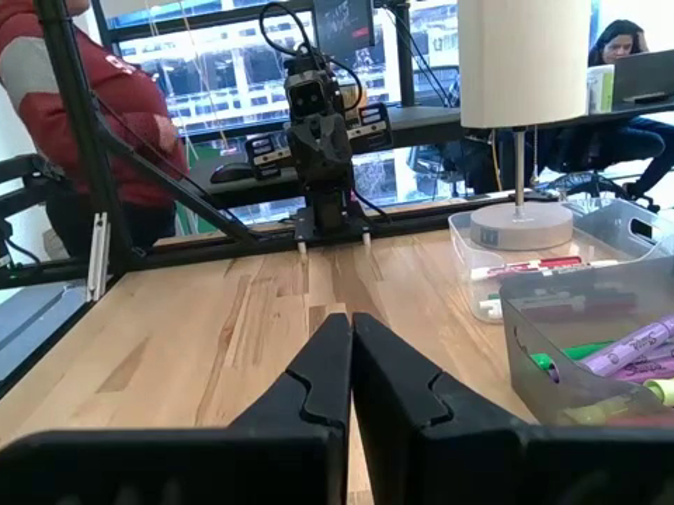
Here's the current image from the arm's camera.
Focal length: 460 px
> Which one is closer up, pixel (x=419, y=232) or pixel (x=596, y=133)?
Pixel (x=419, y=232).
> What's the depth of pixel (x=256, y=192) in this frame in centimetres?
105.6 cm.
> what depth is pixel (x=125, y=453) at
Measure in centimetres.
3.4 cm.
